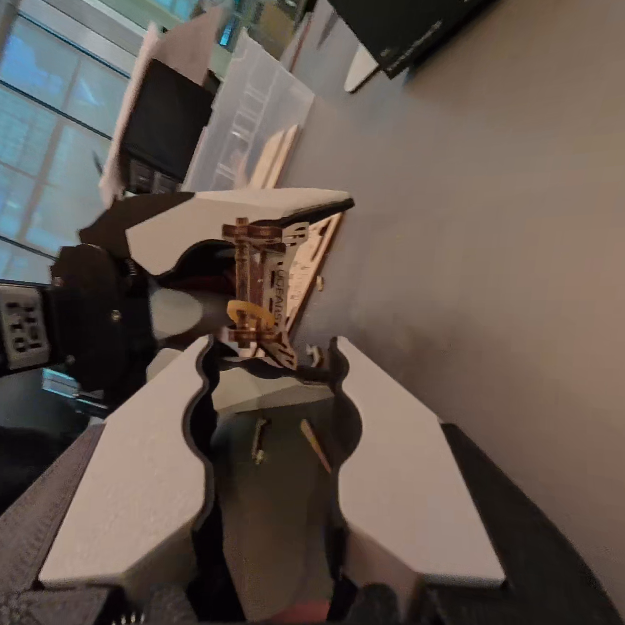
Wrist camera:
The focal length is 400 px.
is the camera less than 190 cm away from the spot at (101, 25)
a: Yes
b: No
b
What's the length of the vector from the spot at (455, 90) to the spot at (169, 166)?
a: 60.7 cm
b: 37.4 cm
a
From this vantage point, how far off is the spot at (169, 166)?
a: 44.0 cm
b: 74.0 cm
b
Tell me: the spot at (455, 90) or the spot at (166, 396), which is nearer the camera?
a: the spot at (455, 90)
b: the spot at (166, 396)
b
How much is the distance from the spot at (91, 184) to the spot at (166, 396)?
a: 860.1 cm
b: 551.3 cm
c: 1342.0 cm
b
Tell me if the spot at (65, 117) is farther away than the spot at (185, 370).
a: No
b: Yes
b
